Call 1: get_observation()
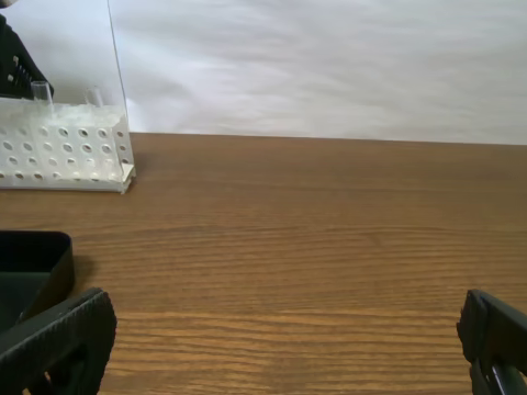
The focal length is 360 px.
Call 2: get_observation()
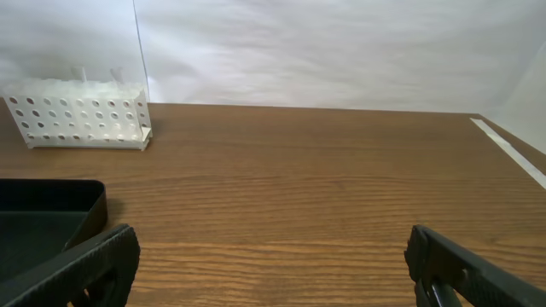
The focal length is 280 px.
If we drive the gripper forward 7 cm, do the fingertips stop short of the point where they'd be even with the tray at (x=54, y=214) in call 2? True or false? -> true
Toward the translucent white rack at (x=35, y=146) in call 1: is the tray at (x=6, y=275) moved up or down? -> up
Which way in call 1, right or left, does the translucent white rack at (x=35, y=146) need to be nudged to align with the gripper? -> right
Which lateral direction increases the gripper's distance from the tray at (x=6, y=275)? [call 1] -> right
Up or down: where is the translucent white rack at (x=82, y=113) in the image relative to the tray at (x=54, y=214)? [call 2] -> up
